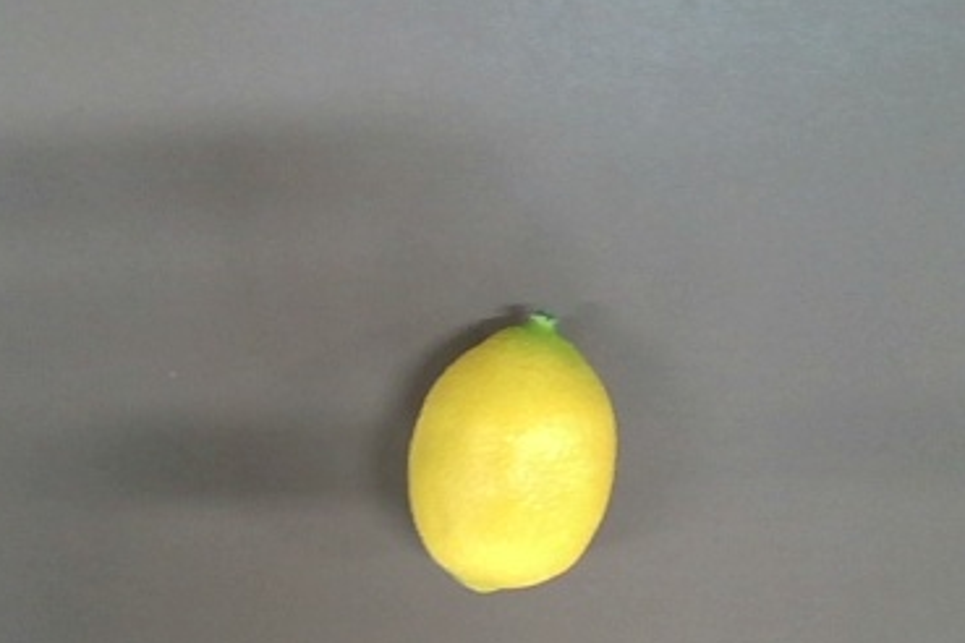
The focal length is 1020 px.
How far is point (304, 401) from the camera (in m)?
0.343
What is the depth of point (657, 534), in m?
0.350
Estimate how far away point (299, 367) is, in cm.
33.9
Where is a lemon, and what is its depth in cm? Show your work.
Location: (513, 440)
Edges: (460, 359), (566, 569)
Size in the image = √((566 - 460)² + (569 - 359)²) = 235 px
True size ≈ 7.2 cm
Depth = focal length · true size / size in the image = 1020 · 7.2 / 235 = 31.3 cm
